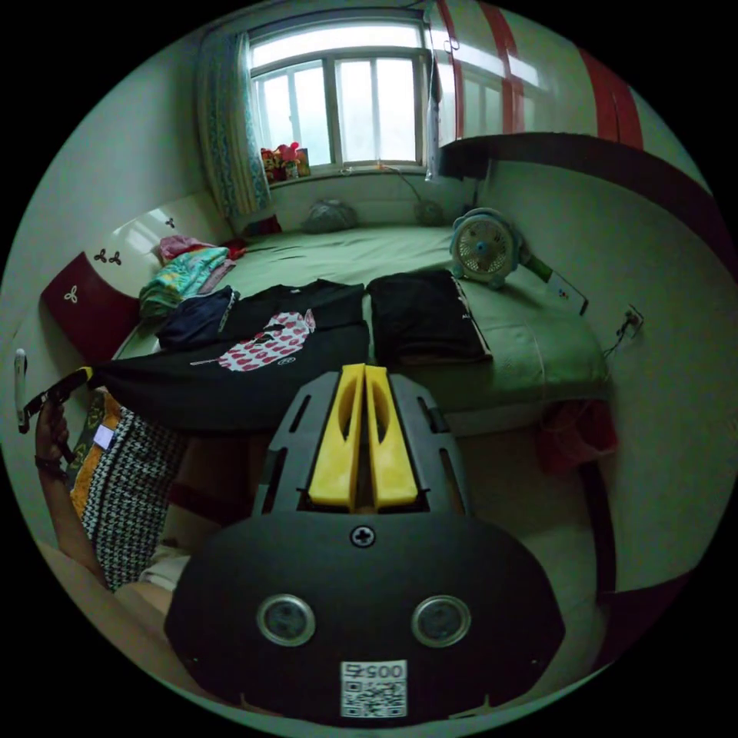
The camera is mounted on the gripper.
nearer the camera? the spot at pixel (277,303) or the spot at pixel (389,201)
the spot at pixel (277,303)

distance camera the spot at pixel (332,256)
Roughly is fine. Don't use digits.
forty-two inches

Would you say the spot at pixel (532,439) is behind the spot at pixel (346,214), depth-wise, from the camera's view? Reply YES or NO.
NO

Distance of the spot at pixel (530,349) from the lens? Roughly is fine. Don't use digits.
twenty-one inches

How far is the spot at pixel (346,214) located from the spot at pixel (532,439)? Roughly is fine. Don't use digits.
seventy-seven inches

